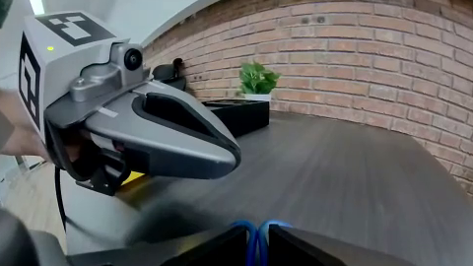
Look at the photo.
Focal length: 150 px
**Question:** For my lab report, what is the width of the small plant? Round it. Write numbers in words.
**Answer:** Six inches

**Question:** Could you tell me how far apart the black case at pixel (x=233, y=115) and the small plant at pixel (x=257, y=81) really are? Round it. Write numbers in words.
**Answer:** Nine inches

